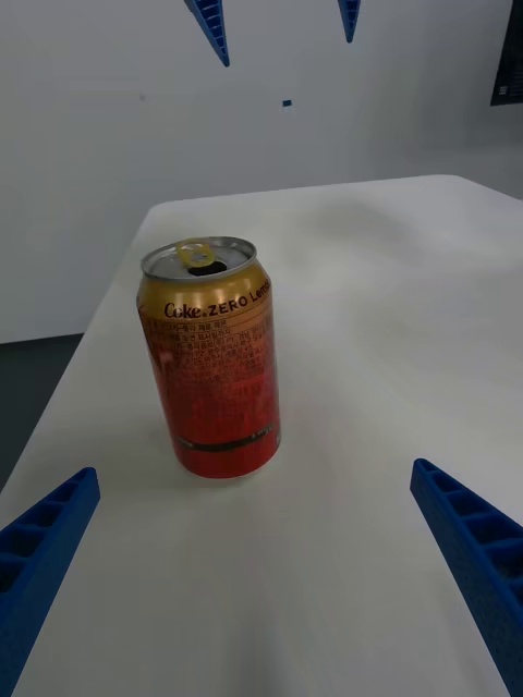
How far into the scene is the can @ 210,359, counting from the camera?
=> The can @ 210,359 sits about 19.6 cm away.
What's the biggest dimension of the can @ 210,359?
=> I make the can @ 210,359 about 13.0 cm.
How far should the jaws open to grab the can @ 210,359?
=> I'd say 6.1 cm.
